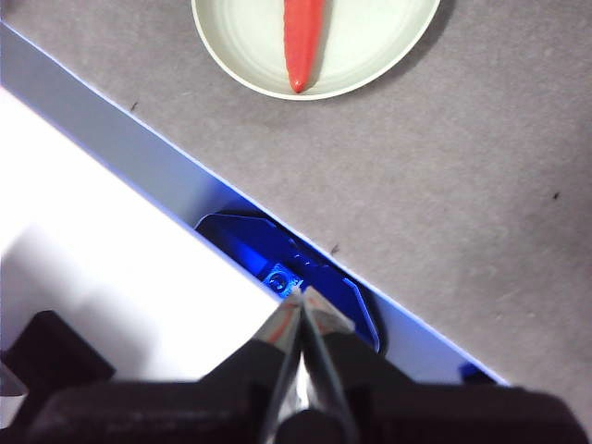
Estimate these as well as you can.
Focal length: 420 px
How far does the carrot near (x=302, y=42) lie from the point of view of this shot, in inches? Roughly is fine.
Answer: approximately 13 inches
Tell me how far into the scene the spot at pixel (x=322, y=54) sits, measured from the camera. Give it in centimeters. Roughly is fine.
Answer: approximately 34 centimeters
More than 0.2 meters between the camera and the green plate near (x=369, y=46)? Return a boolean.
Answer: true
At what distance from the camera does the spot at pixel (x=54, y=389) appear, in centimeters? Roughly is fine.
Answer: approximately 36 centimeters
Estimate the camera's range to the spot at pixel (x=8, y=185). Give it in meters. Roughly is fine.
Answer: approximately 0.39 meters
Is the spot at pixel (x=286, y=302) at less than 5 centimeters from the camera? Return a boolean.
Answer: false
